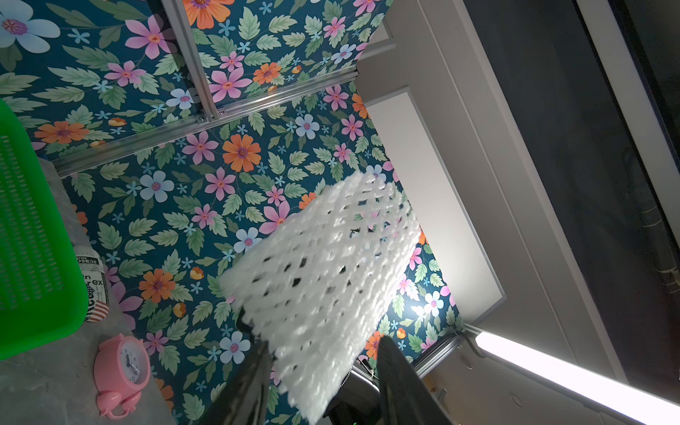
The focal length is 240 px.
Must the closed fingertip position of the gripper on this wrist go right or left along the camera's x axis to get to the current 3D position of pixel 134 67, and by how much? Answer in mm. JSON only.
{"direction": "left", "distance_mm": 384}

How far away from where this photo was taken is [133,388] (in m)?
0.474

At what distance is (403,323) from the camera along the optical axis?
868 mm

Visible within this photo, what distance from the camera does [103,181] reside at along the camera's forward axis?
65.7 cm

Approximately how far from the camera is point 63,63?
0.402m

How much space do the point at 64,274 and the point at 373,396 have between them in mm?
516

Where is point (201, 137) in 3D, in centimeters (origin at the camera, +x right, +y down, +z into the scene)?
(-39.0, -22.2, 73.1)

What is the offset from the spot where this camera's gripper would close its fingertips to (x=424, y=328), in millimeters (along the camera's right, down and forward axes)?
(360, 351, 798)

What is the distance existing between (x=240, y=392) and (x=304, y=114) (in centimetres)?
84.9

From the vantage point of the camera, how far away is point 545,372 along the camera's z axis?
2.025ft

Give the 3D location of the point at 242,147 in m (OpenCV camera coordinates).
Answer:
(-0.276, -0.199, 0.760)

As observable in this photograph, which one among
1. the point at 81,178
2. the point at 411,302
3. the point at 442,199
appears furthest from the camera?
the point at 442,199

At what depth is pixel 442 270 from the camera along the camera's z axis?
94.7 centimetres

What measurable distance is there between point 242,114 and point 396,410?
835mm

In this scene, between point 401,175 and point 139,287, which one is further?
point 401,175

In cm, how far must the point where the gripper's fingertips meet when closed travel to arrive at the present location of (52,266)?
49.5

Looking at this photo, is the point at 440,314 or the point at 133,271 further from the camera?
the point at 440,314

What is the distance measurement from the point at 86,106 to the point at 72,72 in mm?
99

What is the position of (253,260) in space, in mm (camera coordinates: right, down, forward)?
(-33, 19, 103)

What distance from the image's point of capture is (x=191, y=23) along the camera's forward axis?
0.438m

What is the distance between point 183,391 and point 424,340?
0.800 metres

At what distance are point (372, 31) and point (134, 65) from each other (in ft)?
2.048

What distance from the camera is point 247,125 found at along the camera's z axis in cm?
77.1

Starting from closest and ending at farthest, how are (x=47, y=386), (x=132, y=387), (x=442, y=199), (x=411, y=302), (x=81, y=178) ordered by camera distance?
(x=47, y=386)
(x=132, y=387)
(x=81, y=178)
(x=411, y=302)
(x=442, y=199)

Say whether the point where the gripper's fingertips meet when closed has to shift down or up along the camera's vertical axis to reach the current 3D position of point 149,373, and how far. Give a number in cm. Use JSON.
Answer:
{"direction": "down", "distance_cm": 28.4}

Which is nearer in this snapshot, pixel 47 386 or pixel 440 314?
pixel 47 386

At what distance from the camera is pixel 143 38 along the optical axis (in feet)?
1.400
